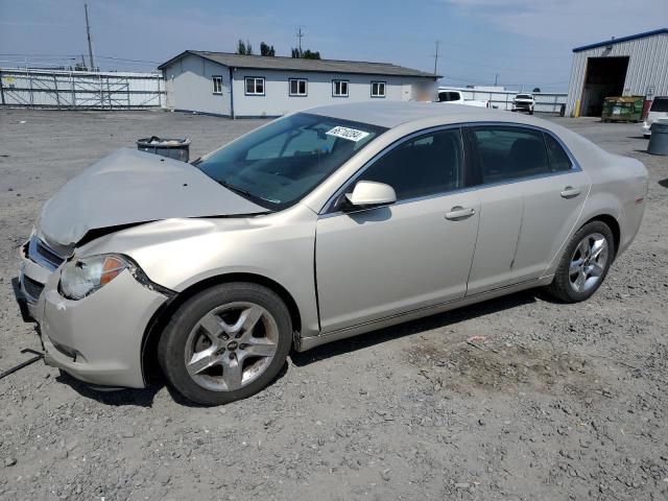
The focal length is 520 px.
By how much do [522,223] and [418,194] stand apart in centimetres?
94

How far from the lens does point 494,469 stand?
2.62m

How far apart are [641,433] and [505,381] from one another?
0.78m

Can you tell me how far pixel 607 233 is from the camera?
445cm

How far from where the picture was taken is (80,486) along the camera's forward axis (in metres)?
2.41

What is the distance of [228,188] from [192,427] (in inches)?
58.8

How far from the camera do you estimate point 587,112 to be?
38.2 m

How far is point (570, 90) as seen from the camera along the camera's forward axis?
3797 centimetres

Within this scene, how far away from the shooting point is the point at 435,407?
309 centimetres

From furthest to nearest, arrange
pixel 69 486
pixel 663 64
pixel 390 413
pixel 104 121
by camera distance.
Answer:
1. pixel 663 64
2. pixel 104 121
3. pixel 390 413
4. pixel 69 486

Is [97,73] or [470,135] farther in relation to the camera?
[97,73]

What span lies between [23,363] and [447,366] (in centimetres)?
273

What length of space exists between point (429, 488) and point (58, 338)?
201 cm

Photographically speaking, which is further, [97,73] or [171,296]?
[97,73]

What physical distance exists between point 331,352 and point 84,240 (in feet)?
5.75

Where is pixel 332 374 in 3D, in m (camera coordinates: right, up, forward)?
(-0.01, -0.80, 3.39)

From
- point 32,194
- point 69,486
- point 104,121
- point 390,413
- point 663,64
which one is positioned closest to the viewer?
point 69,486

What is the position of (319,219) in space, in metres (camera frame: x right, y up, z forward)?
(-0.08, 0.18, 3.02)

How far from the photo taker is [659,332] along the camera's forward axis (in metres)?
4.11

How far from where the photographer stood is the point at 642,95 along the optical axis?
33.5 m

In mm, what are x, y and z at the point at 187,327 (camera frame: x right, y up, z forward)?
(-768, -402, 2736)

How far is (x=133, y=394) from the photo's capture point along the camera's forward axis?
3096 millimetres

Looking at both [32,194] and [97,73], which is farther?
[97,73]
